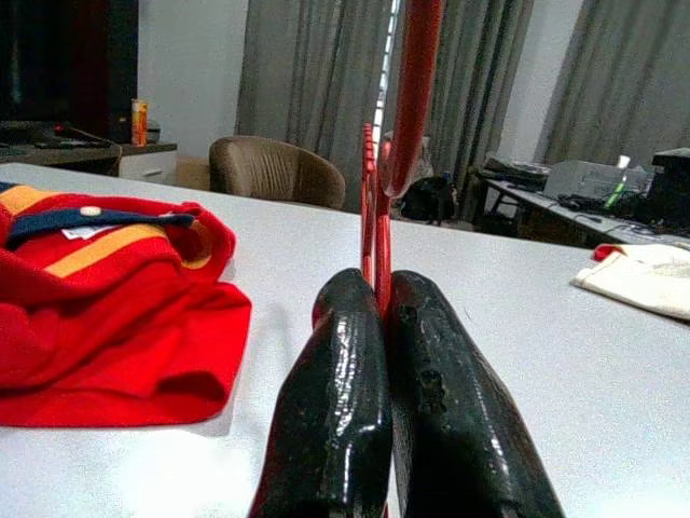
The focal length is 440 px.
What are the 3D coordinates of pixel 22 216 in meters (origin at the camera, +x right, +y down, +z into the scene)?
(-0.245, -0.028, 0.326)

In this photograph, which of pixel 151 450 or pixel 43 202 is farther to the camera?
pixel 43 202

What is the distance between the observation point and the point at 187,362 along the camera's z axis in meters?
0.283

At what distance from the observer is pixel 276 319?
399 millimetres

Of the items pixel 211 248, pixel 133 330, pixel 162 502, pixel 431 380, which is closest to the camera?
pixel 431 380

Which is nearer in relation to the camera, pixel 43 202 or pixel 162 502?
pixel 162 502

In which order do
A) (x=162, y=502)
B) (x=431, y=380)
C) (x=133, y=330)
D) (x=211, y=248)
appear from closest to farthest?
(x=431, y=380) → (x=162, y=502) → (x=133, y=330) → (x=211, y=248)

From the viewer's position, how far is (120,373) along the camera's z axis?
269 mm

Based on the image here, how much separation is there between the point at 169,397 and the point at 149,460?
0.043 m

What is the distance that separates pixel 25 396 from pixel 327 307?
255 mm

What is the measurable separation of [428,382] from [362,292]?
0.074ft

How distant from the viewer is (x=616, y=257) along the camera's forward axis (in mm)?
814

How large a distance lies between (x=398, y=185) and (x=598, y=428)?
32.8 cm

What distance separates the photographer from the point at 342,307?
7.5 cm

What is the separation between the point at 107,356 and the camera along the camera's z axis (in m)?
0.276

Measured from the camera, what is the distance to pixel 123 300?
29.1 centimetres

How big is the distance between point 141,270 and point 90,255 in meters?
0.036

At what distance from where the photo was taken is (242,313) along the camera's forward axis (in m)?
0.380

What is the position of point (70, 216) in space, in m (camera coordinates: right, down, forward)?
(-0.213, -0.029, 0.333)

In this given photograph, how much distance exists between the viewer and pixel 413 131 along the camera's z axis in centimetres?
6.8

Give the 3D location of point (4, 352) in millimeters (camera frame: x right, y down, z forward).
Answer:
(-185, 53, 234)

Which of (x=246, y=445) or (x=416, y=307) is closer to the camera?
(x=416, y=307)

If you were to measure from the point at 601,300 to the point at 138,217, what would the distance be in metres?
0.589
